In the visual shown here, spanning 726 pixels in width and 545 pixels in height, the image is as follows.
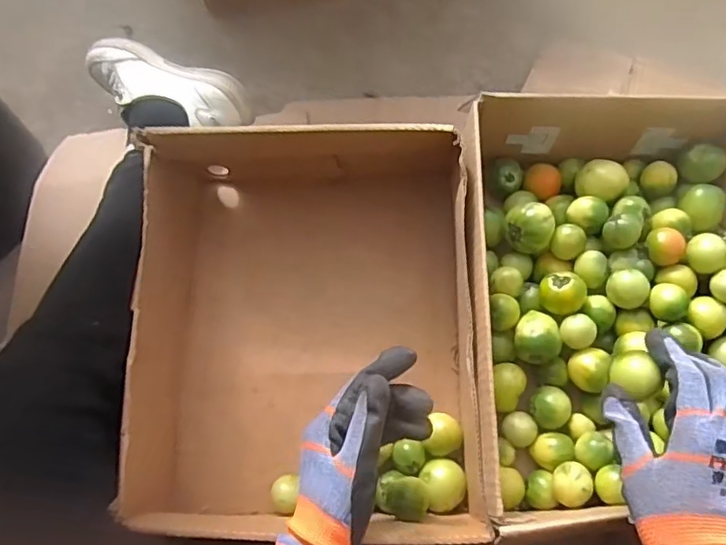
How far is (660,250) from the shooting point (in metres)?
0.50

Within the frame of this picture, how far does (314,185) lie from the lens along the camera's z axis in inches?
23.78

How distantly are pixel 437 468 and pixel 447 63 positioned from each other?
21.66 inches

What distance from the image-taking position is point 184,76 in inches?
26.28

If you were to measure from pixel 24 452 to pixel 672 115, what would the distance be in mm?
609

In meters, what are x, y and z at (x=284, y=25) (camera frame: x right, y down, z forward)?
(-0.099, -0.319, 0.766)

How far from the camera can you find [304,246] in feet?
1.99

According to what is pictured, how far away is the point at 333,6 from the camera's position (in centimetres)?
81.7

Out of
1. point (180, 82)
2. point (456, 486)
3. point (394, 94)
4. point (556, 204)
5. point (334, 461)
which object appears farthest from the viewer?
point (394, 94)

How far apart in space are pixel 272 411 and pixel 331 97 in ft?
1.31

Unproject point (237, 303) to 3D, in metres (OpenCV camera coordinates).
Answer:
(-0.121, 0.030, 0.584)

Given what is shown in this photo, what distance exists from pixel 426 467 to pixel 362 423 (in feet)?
0.53

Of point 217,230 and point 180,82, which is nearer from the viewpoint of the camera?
point 217,230

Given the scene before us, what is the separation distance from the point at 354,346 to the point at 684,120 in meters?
0.39

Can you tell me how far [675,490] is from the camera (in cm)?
32.2

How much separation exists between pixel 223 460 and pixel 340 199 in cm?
27.5

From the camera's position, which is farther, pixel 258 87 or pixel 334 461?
pixel 258 87

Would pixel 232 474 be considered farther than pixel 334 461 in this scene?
Yes

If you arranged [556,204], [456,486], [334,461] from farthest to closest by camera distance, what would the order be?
[556,204]
[456,486]
[334,461]

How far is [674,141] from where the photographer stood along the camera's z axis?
0.56m

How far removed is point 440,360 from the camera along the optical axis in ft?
1.79

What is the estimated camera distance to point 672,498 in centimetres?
32.2

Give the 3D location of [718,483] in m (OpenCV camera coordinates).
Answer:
(0.206, 0.122, 0.318)
